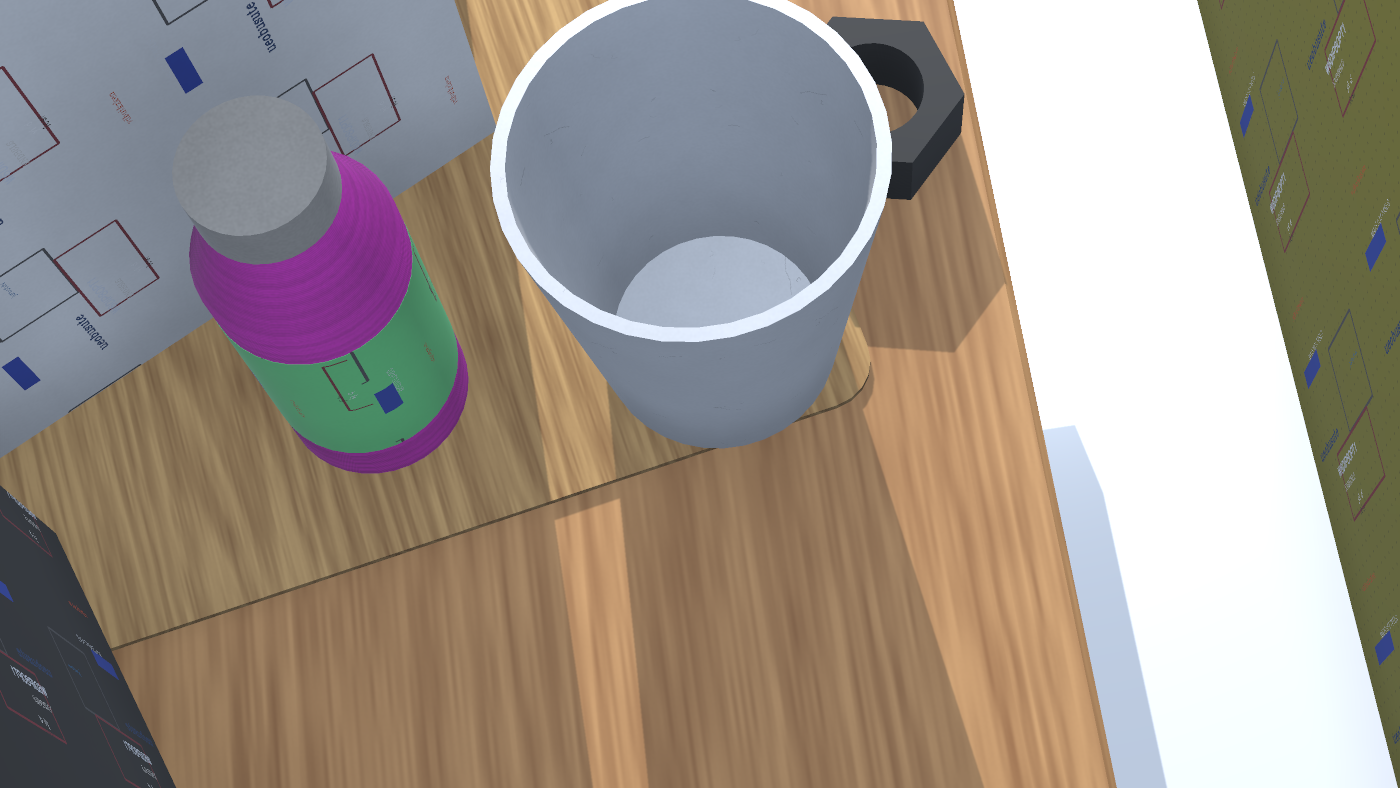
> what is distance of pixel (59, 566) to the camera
49.9 centimetres
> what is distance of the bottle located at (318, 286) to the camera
43.2 centimetres
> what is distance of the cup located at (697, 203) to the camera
51.6 centimetres
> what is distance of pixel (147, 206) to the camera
48.0 centimetres
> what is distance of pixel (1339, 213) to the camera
109.7 centimetres
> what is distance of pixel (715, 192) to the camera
51.2 centimetres
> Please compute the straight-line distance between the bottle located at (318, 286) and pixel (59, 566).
11.5 centimetres
